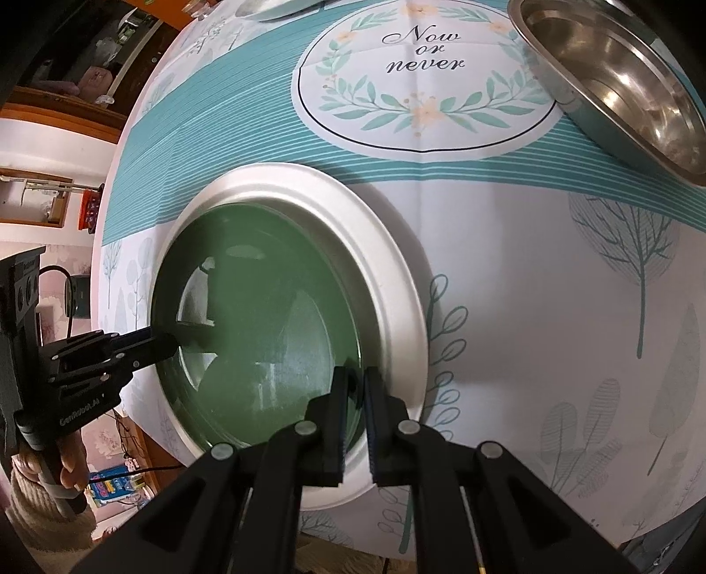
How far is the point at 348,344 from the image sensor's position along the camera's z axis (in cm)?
11.9

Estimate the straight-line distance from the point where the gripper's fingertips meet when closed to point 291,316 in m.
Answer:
0.046

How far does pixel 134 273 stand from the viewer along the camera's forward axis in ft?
0.759

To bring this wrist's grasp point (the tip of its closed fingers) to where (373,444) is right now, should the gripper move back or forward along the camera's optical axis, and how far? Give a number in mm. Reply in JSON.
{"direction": "back", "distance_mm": 57}

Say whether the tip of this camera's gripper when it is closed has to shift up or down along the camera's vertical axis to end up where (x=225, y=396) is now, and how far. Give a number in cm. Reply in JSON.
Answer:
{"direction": "down", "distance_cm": 2.5}

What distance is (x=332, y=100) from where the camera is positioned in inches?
5.60

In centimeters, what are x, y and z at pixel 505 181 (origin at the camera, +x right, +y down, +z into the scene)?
(7.6, -6.2, 11.0)

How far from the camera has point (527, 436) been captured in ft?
0.354

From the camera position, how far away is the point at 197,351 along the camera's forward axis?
0.170 meters

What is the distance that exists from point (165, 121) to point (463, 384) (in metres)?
0.422

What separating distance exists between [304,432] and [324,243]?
0.082 meters

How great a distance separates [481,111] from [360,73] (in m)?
0.087

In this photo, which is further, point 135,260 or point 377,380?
point 135,260

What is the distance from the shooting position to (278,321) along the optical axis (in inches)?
5.53

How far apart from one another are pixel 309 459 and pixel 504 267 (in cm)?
11.4

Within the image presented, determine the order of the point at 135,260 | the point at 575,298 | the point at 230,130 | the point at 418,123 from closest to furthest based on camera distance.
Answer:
the point at 575,298
the point at 418,123
the point at 230,130
the point at 135,260

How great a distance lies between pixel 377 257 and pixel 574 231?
4.05 inches

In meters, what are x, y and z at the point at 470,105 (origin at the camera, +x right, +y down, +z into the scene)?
(0.066, -0.114, 0.113)

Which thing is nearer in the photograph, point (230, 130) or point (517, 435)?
point (517, 435)

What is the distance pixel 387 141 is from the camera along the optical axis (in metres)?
0.131

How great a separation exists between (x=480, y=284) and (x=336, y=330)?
71 mm

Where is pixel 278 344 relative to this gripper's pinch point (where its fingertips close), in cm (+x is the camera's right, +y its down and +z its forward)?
(-4.2, -1.5, 1.2)

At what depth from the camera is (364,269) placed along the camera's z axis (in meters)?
0.118

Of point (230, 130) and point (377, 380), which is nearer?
point (377, 380)

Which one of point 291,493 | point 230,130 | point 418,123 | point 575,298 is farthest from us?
point 230,130

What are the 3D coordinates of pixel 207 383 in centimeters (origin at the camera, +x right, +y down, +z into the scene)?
(-10.5, 5.7, 16.6)

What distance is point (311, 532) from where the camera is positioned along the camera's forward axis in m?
0.155
